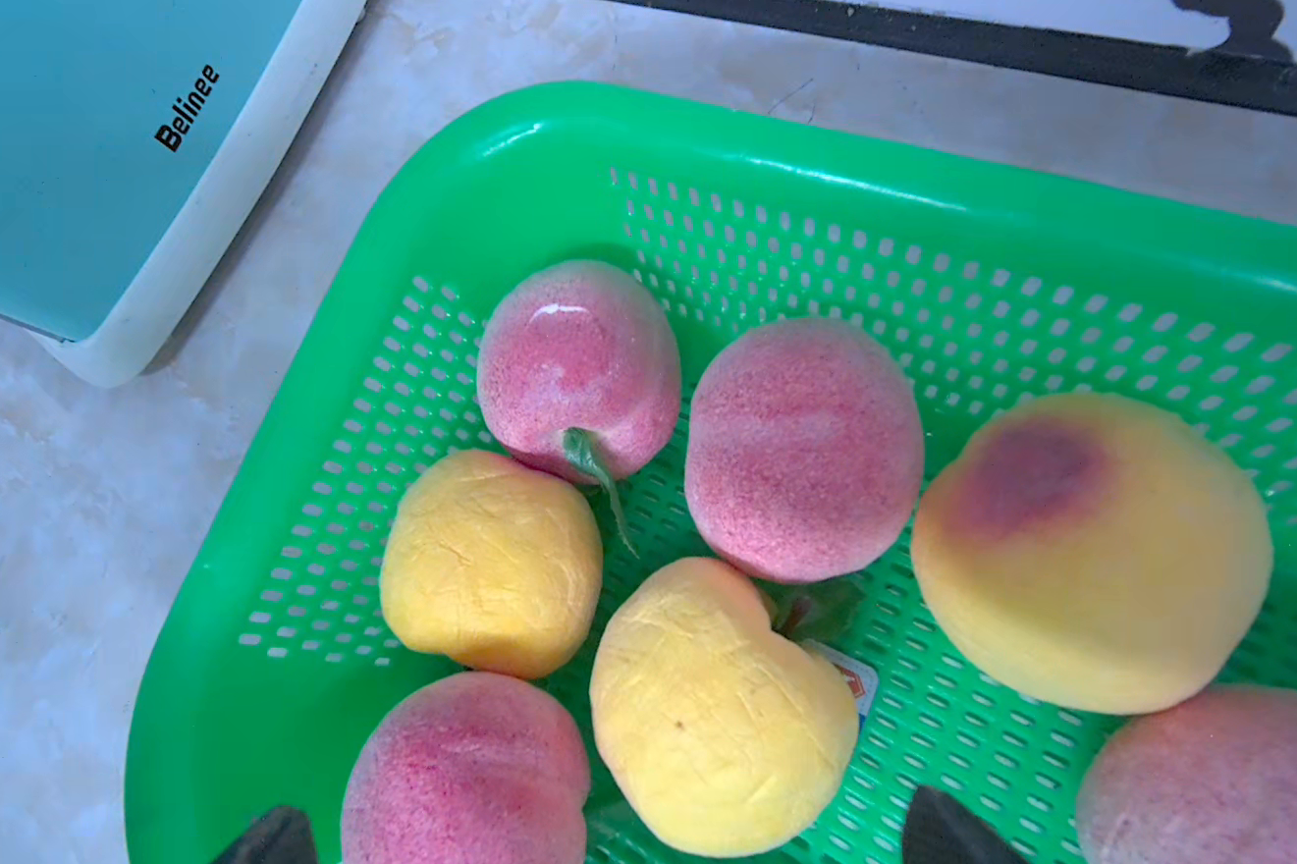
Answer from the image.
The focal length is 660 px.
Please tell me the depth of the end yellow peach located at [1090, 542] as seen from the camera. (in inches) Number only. 6.1
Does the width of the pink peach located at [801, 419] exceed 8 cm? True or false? False
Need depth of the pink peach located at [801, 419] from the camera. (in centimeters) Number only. 18.0
